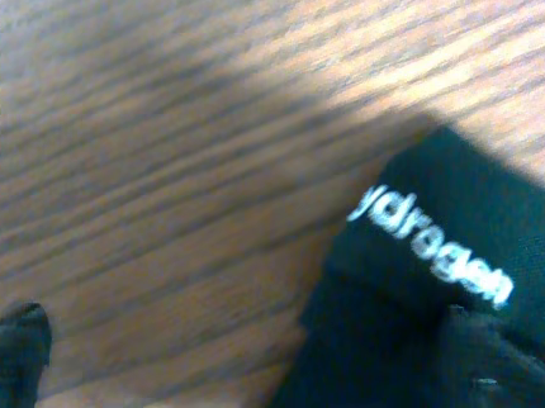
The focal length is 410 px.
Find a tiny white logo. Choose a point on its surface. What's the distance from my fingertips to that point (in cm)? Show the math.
Where the fingertips would meet: pixel (243, 326), depth ≈ 9.5 cm
Tiny white logo: pixel (456, 269), depth ≈ 9.7 cm
Ahead = object depth - fingertip depth = 9.7 - 9.5 = 0.2 cm
Right of the fingertips ≈ 5.1 cm
Down from the fingertips ≈ -1.3 cm
Total distance = √(ahead² + right² + down²) = √(0.2² + 5.1² + (-1.3)²) = 5.3 cm
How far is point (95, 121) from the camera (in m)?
0.113
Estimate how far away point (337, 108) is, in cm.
11.4
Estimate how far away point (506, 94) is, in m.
0.114
